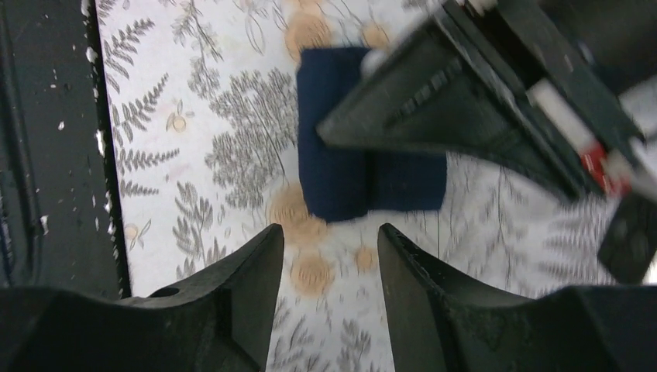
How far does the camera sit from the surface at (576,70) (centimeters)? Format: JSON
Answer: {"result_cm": 11.5}
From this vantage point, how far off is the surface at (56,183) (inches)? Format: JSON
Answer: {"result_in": 7.6}
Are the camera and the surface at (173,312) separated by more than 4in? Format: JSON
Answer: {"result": false}
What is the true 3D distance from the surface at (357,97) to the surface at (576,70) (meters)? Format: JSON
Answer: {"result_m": 0.087}
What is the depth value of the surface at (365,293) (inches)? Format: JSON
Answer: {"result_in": 9.1}
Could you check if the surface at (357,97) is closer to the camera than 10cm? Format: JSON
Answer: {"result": false}
